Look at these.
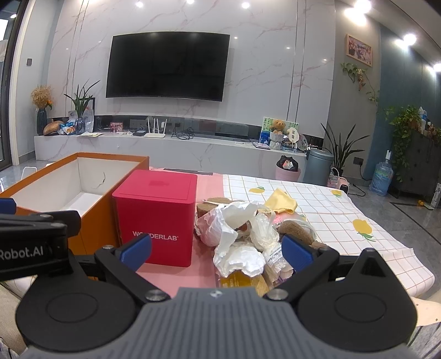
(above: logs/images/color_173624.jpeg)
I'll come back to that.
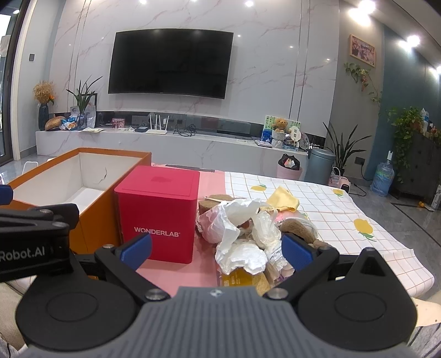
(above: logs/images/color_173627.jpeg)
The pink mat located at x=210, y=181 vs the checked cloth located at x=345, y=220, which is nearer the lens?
The checked cloth, I think.
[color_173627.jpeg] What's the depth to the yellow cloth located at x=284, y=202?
It's roughly 41.4cm from the lens.
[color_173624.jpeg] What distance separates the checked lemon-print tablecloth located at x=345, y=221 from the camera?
That's 49.8cm.
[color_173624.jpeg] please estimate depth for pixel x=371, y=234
Close to 44.0cm.
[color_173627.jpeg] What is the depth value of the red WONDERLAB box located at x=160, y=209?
Roughly 26.8cm.
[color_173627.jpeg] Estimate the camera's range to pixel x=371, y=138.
Maybe 200.5cm.
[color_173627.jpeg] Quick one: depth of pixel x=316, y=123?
Somewhere near 196.1cm.
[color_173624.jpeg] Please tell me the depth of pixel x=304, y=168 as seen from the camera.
It's roughly 183.5cm from the lens.
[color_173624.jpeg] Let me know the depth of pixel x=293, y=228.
Roughly 31.9cm.
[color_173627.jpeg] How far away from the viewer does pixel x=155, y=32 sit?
Pixel x=155, y=32 sits about 151.1cm away.
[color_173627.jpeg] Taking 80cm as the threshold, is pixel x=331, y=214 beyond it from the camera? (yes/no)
No
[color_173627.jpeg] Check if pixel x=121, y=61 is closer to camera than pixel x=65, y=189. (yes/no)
No
